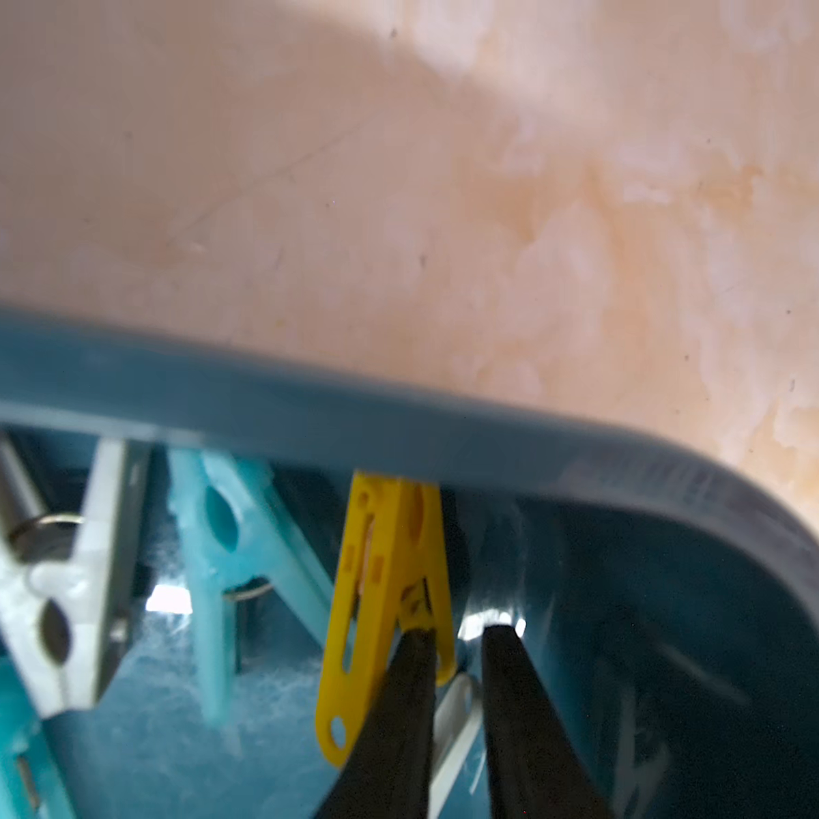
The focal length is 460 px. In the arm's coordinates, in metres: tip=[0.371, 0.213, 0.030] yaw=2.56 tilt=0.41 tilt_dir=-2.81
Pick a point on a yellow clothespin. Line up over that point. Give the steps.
Yellow clothespin: pixel (383, 602)
Spot straight below the gripper: (441, 634)
Offset right in the picture ≈ -0.016 m
Offset up in the picture ≈ 0.022 m
Picture right, in the arm's axes = (cos(yaw), sin(yaw)) = (cos(2.56), sin(2.56)) = (-0.836, 0.549)
Picture up, in the arm's axes = (-sin(yaw), cos(yaw)) = (-0.549, -0.836)
Move = offset right * picture right + offset up * picture up = -0.016 * (-0.836, 0.549) + 0.022 * (-0.549, -0.836) = (0.001, -0.027) m
Goal = tip + move = (0.371, 0.213) + (0.001, -0.027) = (0.372, 0.186) m
Distance to move = sqrt(0.001^2 + (-0.027)^2) = 0.027 m
Lined up before the move (within 0.02 m)? 0.027 >= 0.02, so no
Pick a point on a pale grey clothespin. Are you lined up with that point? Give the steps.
Pale grey clothespin: pixel (35, 568)
Spot straight below the gripper: (441, 634)
Offset right in the picture ≈ -0.071 m
Offset up in the picture ≈ 0.028 m
Picture right, in the arm's axes = (cos(yaw), sin(yaw)) = (cos(2.56), sin(2.56)) = (-0.836, 0.549)
Picture up, in the arm's axes = (-sin(yaw), cos(yaw)) = (-0.549, -0.836)
Move = offset right * picture right + offset up * picture up = -0.071 * (-0.836, 0.549) + 0.028 * (-0.549, -0.836) = (0.044, -0.062) m
Goal = tip + move = (0.371, 0.213) + (0.044, -0.062) = (0.415, 0.151) m
Distance to move = sqrt(0.044^2 + (-0.062)^2) = 0.076 m
Lined up (within 0.02 m)? 0.076 >= 0.02, so no
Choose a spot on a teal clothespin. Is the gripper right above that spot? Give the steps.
Teal clothespin: pixel (233, 560)
Spot straight below the gripper: (441, 634)
Offset right in the picture ≈ -0.041 m
Offset up in the picture ≈ 0.024 m
Picture right, in the arm's axes = (cos(yaw), sin(yaw)) = (cos(2.56), sin(2.56)) = (-0.836, 0.549)
Picture up, in the arm's axes = (-sin(yaw), cos(yaw)) = (-0.549, -0.836)
Move = offset right * picture right + offset up * picture up = -0.041 * (-0.836, 0.549) + 0.024 * (-0.549, -0.836) = (0.021, -0.043) m
Goal = tip + move = (0.371, 0.213) + (0.021, -0.043) = (0.392, 0.170) m
Distance to move = sqrt(0.021^2 + (-0.043)^2) = 0.048 m
Lined up (within 0.02 m)? 0.048 >= 0.02, so no
